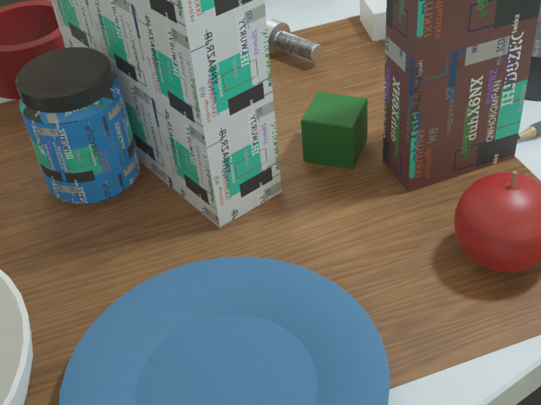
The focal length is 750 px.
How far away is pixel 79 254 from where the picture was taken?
50.8 centimetres

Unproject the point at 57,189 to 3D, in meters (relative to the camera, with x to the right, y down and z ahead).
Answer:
(-0.153, -0.009, 0.537)

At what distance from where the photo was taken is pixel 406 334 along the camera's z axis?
0.435 meters

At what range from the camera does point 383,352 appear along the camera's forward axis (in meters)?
0.408

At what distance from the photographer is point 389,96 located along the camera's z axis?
0.511 m

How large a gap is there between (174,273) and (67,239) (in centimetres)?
9.9

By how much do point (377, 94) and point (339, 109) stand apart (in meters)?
0.092

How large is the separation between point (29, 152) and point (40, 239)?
0.110m

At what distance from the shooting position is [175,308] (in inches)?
17.78

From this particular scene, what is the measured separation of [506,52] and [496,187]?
9.9cm

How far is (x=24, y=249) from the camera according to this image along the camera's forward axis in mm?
516

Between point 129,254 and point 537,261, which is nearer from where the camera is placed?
point 537,261

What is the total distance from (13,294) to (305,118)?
0.242 m

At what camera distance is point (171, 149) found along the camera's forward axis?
518mm

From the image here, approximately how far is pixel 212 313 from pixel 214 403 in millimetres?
63

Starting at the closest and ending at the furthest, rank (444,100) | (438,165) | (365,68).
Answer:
(444,100), (438,165), (365,68)

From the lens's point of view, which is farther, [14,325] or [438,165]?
[438,165]

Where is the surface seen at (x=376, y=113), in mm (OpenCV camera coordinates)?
(86, -72, 606)

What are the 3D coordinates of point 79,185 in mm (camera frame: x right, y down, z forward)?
(-135, -12, 528)

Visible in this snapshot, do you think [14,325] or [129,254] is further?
[129,254]

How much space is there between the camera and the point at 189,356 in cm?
43.1

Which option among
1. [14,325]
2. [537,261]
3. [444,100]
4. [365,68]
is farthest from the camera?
[365,68]

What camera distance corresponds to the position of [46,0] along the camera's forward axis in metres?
0.705
